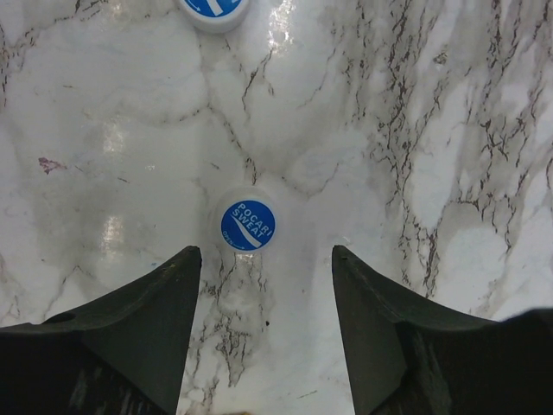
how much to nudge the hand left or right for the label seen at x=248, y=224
left by 7 millimeters
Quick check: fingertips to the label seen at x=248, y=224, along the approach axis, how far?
12 millimeters
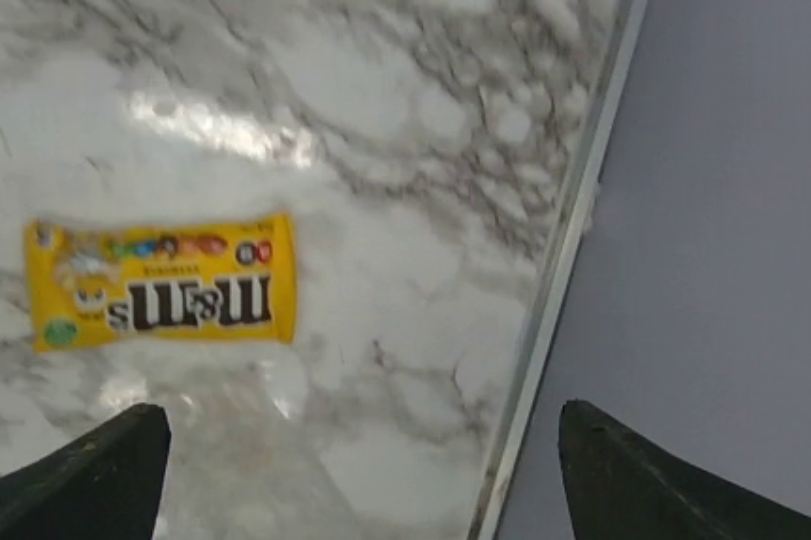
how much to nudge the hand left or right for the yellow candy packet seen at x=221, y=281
left by 75 millimeters
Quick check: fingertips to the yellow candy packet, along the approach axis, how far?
165 millimeters
